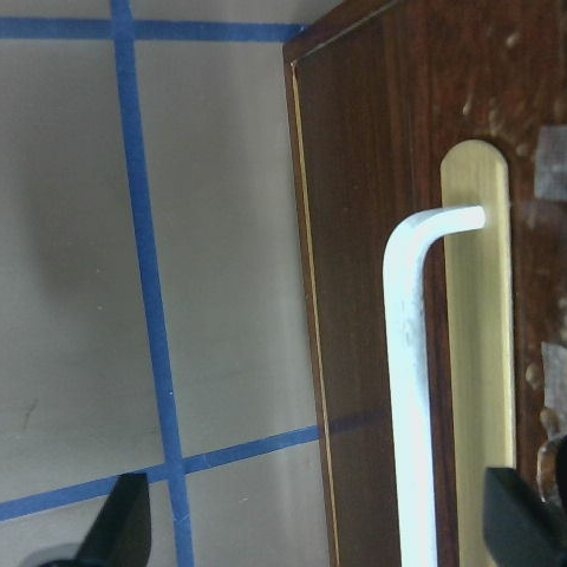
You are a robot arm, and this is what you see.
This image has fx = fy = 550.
how far left-right is the handle at (406,389) relative to the hand
Reply in plain English. -> 32 mm to the right to line up with the handle at (406,389).
How far is it, along the gripper's heading, from the fingertips to the handle at (406,389)? Reply in plain English. -> About 20 mm.
